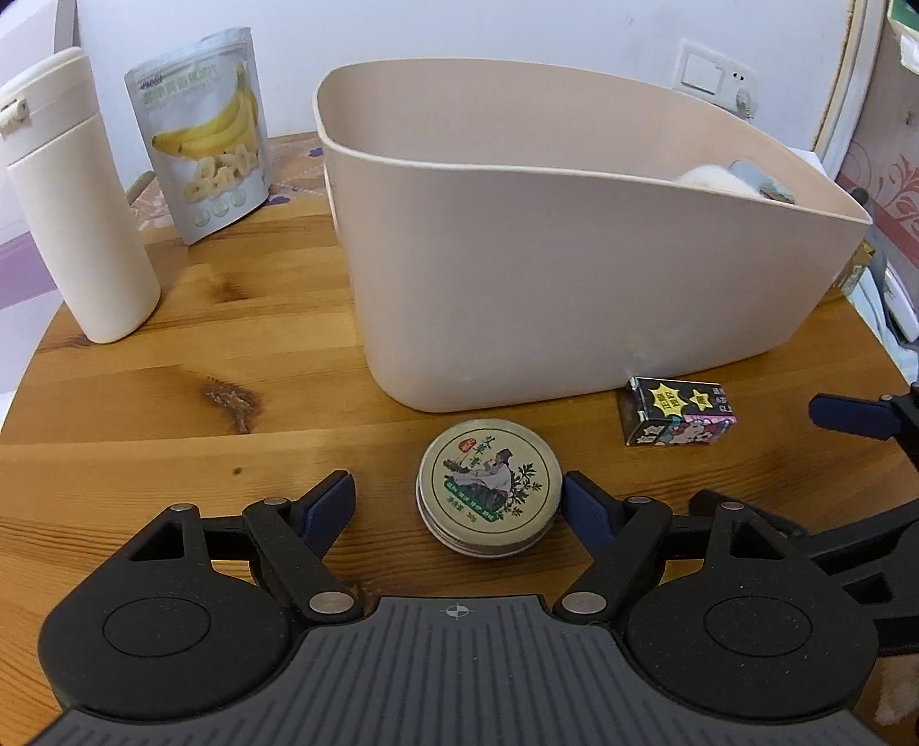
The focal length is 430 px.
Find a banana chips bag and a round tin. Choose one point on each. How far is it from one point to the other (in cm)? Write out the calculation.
Banana chips bag: at (196, 99), depth ≈ 21.3 cm
Round tin: at (489, 480), depth ≈ 13.6 cm
Gap in the image plane ≈ 30.1 cm
Depth gap = 21.3 - 13.6 = 7.7 cm
Straight-line distance = sqrt(gap in the image plane^2 + depth gap^2) = sqrt(30.1^2 + 7.7^2) = 31.1 cm
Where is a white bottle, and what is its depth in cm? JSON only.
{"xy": [119, 270], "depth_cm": 18.5}
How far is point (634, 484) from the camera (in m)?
0.17
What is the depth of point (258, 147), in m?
0.29
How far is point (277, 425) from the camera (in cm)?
18.0
